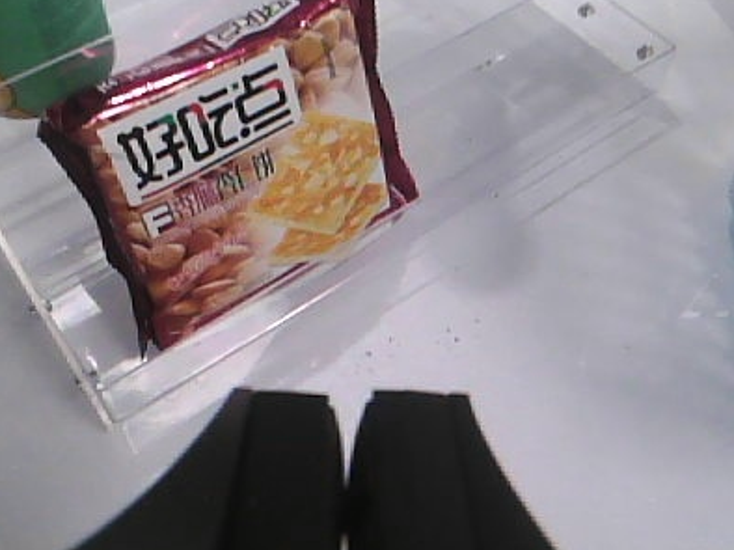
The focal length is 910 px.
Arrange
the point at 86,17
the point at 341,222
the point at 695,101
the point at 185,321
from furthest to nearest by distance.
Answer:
the point at 695,101
the point at 341,222
the point at 185,321
the point at 86,17

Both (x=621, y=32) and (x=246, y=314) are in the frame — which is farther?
(x=621, y=32)

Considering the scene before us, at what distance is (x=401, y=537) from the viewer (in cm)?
8.6

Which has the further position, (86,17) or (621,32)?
(621,32)

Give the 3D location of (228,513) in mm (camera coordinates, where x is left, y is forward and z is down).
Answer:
(13, 87, 23)

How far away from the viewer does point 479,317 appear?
427mm

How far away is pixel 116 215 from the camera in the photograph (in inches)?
13.60

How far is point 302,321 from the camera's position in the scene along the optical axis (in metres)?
0.425

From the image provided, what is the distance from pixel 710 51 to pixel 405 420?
487 mm

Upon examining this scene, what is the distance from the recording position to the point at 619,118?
0.501 meters

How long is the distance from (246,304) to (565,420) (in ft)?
0.485

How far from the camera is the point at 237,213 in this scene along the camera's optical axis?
37.4 cm

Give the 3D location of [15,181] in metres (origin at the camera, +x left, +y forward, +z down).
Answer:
(0.181, 0.468, -0.048)

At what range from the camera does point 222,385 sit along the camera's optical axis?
1.331ft

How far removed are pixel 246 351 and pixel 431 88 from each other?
0.636ft

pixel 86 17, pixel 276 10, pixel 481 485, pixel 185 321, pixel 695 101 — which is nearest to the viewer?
pixel 481 485

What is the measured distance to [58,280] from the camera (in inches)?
17.08

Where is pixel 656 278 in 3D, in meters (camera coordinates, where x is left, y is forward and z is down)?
(-0.139, 0.441, 0.002)

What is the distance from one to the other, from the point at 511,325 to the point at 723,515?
117 millimetres

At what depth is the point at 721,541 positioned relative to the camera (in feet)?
1.213

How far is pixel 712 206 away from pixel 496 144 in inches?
4.46

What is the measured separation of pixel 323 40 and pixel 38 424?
20.3 cm

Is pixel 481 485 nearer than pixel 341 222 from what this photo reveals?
Yes
